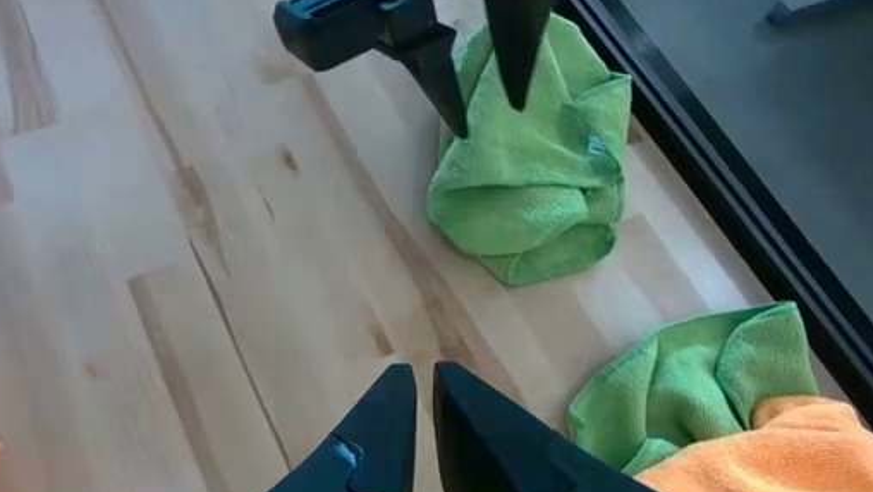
**Question:** How far forward along the approach axis does the lime green towel at <677, 393> sit relative to the gripper's fingertips? (Unit: millimeters) Digits only.
**Answer:** 203

**Question:** to point at the lime green towel at <677, 393> how must the gripper move in left right and up down
(Unit: millimeters)
**Answer:** right by 171, down by 118

